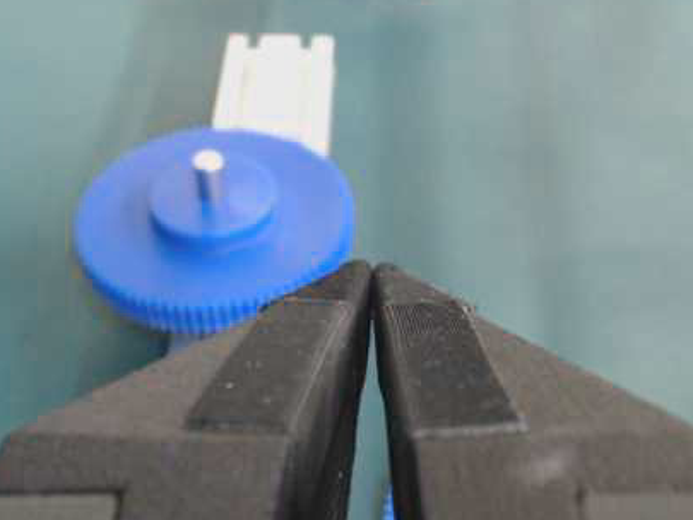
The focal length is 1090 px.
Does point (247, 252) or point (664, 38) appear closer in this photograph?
point (247, 252)

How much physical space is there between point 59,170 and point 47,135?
4.0 cm

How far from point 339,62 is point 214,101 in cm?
9.8

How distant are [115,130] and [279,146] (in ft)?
0.55

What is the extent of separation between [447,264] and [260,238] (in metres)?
0.12

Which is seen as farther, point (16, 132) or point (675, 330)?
point (16, 132)

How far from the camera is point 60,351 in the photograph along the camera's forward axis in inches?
20.59

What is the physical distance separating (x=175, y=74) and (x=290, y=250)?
273 millimetres

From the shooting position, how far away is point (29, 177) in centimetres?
63.9

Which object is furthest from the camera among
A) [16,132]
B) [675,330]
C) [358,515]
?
[16,132]

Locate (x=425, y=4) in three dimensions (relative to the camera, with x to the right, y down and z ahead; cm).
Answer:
(5.9, -19.1, 80.7)

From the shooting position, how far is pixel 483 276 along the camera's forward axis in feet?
1.84

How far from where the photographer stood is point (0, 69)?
73.5 cm

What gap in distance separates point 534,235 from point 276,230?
0.16m

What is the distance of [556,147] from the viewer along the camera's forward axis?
649 mm

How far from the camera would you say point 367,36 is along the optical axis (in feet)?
2.52

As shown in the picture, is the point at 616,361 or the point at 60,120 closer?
the point at 616,361

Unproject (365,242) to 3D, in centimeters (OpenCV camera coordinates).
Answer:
(1.0, -1.0, 58.1)

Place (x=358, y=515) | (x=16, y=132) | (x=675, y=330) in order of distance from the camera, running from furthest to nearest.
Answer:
(x=16, y=132) → (x=675, y=330) → (x=358, y=515)

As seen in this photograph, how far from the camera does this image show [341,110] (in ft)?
2.25

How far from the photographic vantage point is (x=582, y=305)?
21.29 inches

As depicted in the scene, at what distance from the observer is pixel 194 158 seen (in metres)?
0.53

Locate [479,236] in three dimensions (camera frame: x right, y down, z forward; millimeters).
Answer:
(72, -12, 586)
